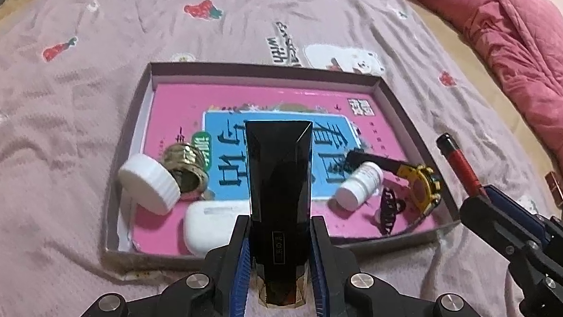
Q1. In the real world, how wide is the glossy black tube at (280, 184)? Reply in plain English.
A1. Measured across, the glossy black tube at (280, 184) comes to 20 mm.

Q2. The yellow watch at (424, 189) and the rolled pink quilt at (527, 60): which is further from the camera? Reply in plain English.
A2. For the yellow watch at (424, 189) versus the rolled pink quilt at (527, 60), the deeper object is the rolled pink quilt.

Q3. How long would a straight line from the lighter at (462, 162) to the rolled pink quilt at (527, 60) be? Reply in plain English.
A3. The real-world distance between the lighter at (462, 162) and the rolled pink quilt at (527, 60) is approximately 776 mm.

